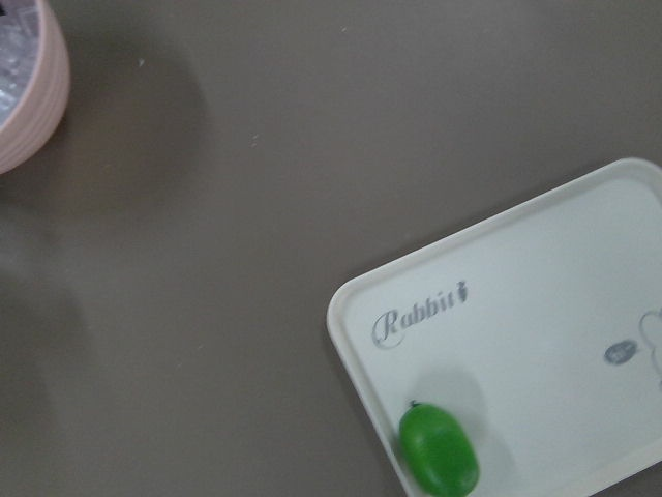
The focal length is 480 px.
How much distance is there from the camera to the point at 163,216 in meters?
0.404

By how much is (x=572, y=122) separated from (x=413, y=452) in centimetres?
30.2

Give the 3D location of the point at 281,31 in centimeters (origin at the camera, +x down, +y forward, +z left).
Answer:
(-19.5, 42.6, 4.4)

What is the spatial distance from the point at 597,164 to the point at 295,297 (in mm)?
279

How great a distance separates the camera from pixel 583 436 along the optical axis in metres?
0.376

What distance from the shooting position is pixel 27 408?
38.4 cm

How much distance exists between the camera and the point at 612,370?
0.382 meters

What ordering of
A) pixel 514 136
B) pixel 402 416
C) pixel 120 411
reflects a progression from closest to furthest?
pixel 402 416
pixel 120 411
pixel 514 136

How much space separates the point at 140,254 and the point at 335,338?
0.176m

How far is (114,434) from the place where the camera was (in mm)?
381

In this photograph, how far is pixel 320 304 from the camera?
1.289 ft

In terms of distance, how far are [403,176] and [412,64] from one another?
0.101 meters

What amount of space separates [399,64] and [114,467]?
40.8cm

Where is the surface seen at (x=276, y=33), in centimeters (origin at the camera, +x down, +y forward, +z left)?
(-19.3, 42.6, 4.9)

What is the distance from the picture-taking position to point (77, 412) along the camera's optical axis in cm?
38.3

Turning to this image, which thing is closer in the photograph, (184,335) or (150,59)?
(184,335)

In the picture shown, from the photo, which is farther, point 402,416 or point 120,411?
point 120,411

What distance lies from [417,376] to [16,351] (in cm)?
32.6

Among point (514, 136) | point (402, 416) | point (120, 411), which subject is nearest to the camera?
point (402, 416)

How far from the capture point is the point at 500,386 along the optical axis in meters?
0.382

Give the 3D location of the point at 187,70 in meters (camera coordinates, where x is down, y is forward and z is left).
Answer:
(-0.158, 0.422, 0.126)

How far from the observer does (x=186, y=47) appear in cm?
42.5

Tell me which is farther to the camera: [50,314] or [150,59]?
[150,59]
